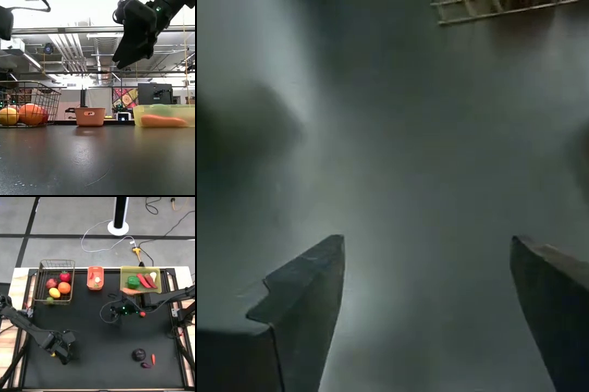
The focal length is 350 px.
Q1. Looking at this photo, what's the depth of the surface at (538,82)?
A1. 0.308 metres

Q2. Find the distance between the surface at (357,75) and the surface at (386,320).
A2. 0.208 metres

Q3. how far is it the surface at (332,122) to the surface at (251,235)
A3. 0.111 metres

